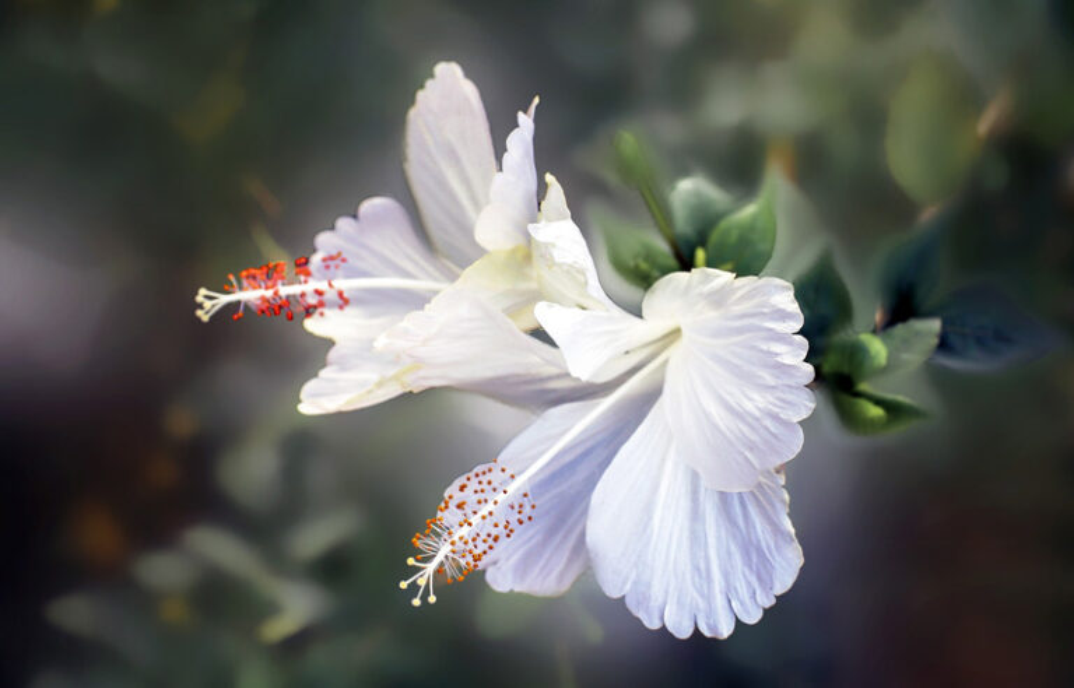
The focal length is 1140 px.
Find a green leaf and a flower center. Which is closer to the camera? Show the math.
Green leaf: pixel (932, 130), depth: about 33.5 cm
Flower center: pixel (491, 506), depth: about 27.9 cm
Comparison: 27.9 < 33.5
Answer: flower center
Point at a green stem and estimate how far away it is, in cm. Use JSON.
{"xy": [662, 223], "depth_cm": 31.8}
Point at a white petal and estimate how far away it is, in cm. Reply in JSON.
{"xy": [687, 539], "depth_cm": 27.5}
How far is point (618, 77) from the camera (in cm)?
36.4
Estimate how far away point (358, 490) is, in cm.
39.6
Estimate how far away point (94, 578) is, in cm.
40.7
